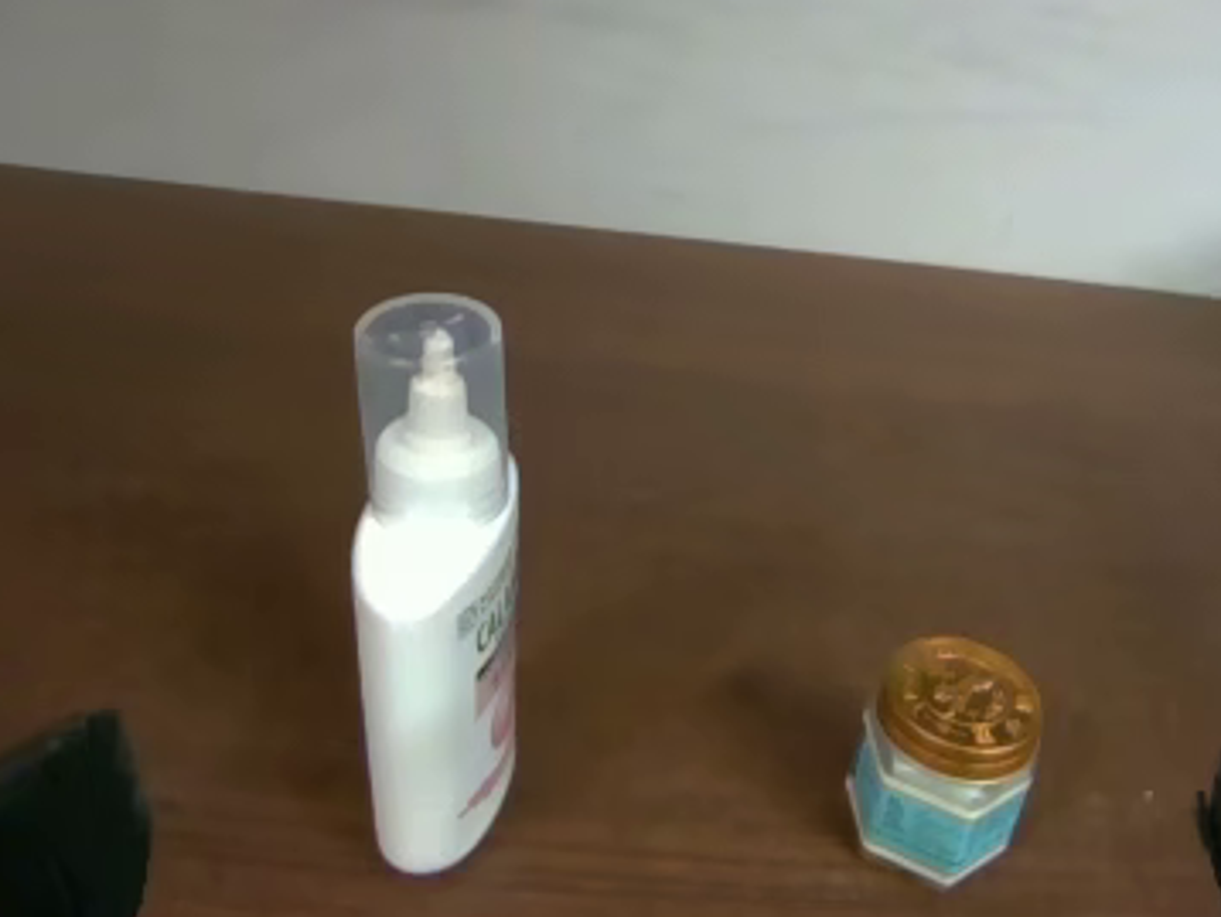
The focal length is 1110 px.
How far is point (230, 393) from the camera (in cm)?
45.1
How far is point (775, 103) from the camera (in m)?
0.596
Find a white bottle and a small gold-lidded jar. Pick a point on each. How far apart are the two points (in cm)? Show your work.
White bottle: pixel (438, 523), depth ≈ 22.6 cm
Small gold-lidded jar: pixel (939, 782), depth ≈ 26.4 cm
Offset in the image plane ≈ 13.0 cm
Depth offset = 26.4 - 22.6 = 3.8 cm
Distance = √(offset in the image plane² + depth offset²) = √(13.0² + 3.8²) = 13.5 cm
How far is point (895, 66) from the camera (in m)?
0.581
